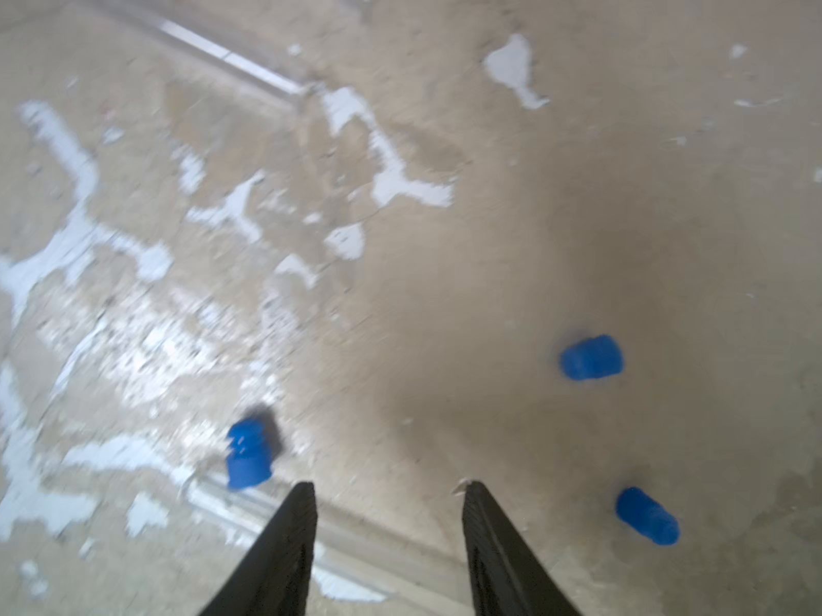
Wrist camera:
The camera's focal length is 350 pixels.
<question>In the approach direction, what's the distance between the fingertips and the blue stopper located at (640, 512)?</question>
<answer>It's 3.7 centimeters.</answer>
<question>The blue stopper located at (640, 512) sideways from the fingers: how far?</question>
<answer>Roughly 11.2 centimeters to the right.</answer>
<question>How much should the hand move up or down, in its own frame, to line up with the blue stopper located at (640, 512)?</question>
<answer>Move the gripper 5.7 centimeters down.</answer>
